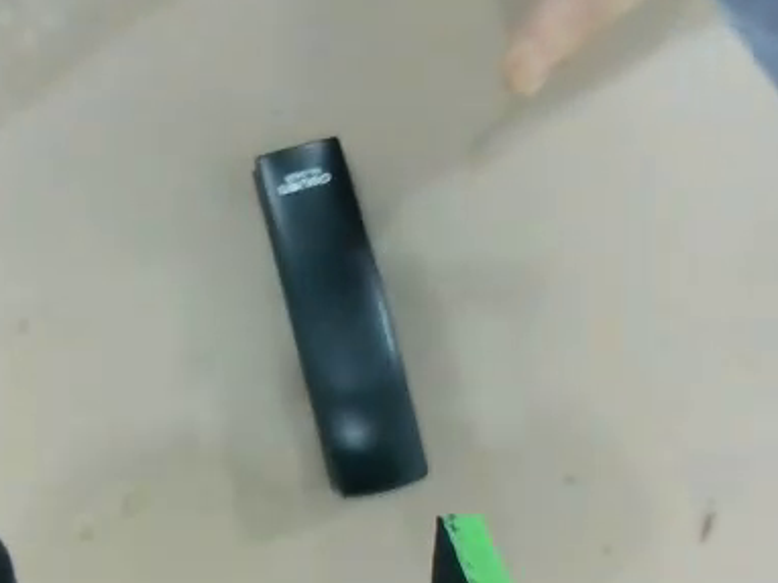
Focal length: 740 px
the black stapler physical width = 0.029 metres.
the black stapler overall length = 0.108 metres.
